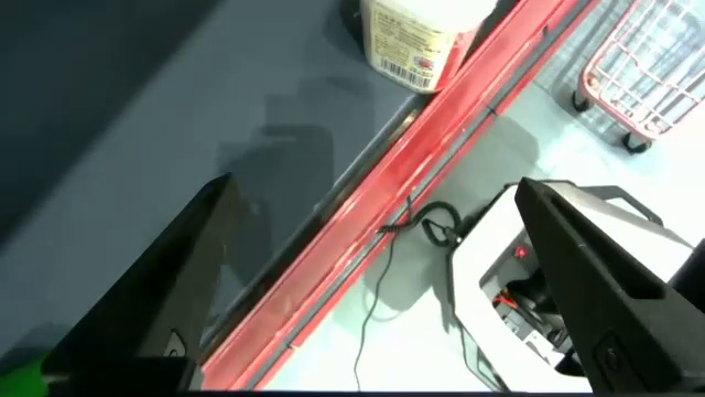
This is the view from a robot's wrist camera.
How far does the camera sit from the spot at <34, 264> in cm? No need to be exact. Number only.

22

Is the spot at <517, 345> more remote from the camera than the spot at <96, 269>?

yes

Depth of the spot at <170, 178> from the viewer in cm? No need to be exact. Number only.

22

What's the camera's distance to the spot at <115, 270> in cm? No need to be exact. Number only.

21

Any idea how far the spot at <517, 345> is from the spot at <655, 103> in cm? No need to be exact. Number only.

82

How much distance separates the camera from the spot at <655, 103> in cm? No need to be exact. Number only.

104

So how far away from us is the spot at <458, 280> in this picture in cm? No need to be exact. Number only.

87

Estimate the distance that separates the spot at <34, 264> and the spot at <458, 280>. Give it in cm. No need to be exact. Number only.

81

